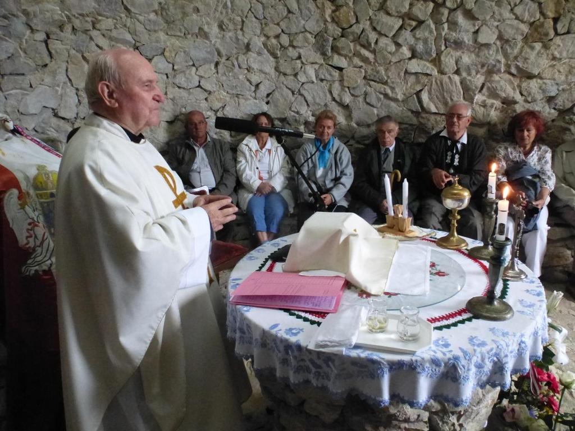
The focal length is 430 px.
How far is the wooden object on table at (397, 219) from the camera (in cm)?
190.9
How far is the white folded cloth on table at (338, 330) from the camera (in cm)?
112.0
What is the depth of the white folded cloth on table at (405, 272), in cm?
148.9
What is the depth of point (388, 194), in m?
1.885
